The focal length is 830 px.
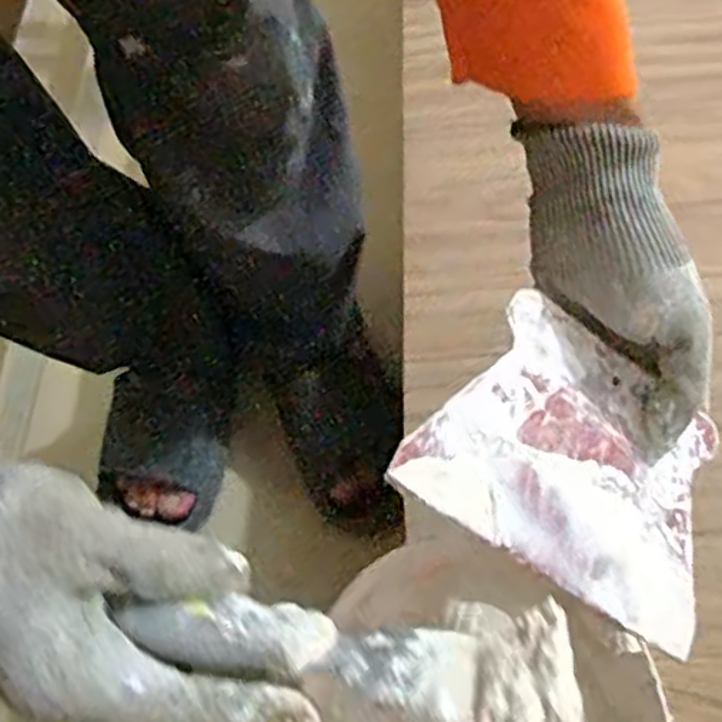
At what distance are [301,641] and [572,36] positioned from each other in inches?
10.55

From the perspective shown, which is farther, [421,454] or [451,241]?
[451,241]

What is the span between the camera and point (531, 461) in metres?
0.382

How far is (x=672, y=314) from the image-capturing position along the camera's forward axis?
1.208 feet

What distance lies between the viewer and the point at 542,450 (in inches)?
15.14

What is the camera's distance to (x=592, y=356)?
1.334 ft

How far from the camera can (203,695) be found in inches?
12.41

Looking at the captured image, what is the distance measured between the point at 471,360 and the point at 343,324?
15.8 centimetres

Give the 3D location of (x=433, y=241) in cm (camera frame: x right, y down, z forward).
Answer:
(6.3, -10.4, 70.8)

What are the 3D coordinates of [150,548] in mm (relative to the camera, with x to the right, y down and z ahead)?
(-79, 70, 332)

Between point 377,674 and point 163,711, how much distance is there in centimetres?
7.5

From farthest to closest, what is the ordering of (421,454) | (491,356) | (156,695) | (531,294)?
(491,356)
(531,294)
(421,454)
(156,695)

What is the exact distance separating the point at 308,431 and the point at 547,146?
474 millimetres

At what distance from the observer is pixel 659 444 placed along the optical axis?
40.3cm

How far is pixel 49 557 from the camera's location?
1.043ft

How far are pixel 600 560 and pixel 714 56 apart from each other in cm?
56.8

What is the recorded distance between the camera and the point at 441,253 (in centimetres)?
70.2

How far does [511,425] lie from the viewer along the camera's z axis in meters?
0.381

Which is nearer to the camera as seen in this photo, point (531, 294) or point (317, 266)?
point (531, 294)

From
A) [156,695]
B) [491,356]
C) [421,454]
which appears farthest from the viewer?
[491,356]

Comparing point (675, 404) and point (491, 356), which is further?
point (491, 356)

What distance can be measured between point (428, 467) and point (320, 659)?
0.086 meters

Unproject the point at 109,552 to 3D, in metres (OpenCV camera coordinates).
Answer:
(-0.092, 0.070, 0.327)
